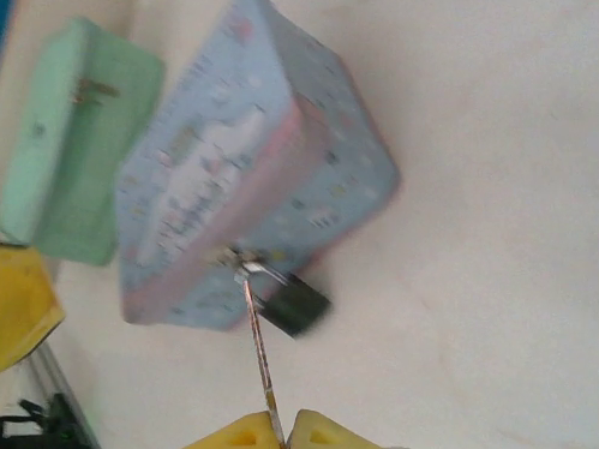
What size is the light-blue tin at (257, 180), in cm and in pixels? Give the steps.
True size ≈ 19.3 cm
Endpoints: (167, 323), (336, 55)
Size in the image = √((336 − 167)² + (323 − 55)²) = 317 px
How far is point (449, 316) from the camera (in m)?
0.211
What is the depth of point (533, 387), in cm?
17.9
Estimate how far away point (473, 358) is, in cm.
19.9
